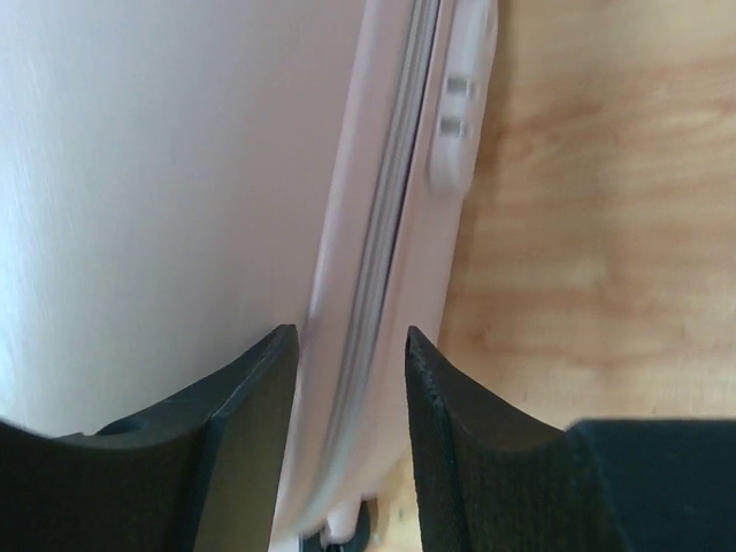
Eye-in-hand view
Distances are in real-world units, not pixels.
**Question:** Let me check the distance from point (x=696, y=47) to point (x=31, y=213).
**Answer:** 26.9 centimetres.

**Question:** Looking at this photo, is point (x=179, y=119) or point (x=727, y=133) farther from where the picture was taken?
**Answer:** Point (x=727, y=133).

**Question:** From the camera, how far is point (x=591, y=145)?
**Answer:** 24.6 centimetres.

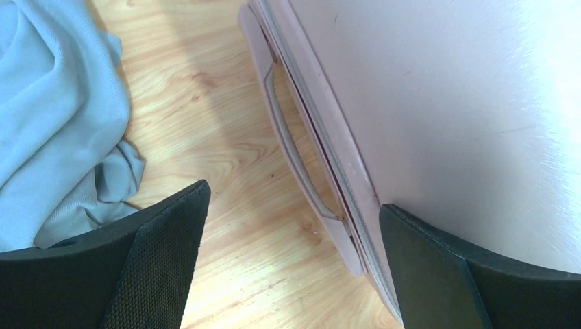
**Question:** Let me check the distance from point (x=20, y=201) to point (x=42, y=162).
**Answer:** 3.2 centimetres.

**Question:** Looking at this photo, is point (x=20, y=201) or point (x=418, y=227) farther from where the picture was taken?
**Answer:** Point (x=20, y=201).

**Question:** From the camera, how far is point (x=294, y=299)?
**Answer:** 30.0 centimetres.

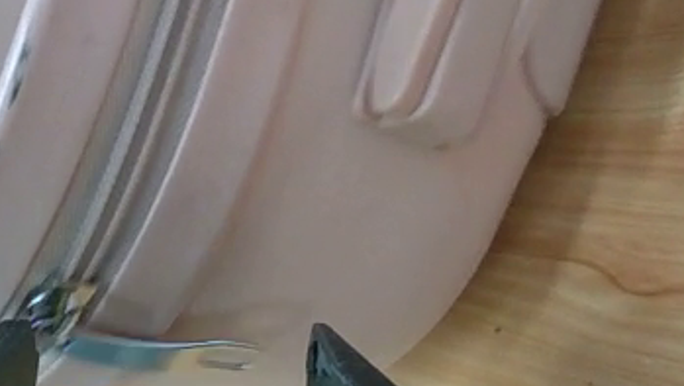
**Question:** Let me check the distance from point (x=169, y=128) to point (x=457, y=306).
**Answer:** 11.9 centimetres.

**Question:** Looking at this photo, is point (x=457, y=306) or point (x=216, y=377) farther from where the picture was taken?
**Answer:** Point (x=457, y=306).

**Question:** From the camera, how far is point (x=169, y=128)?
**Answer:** 14.6 centimetres.

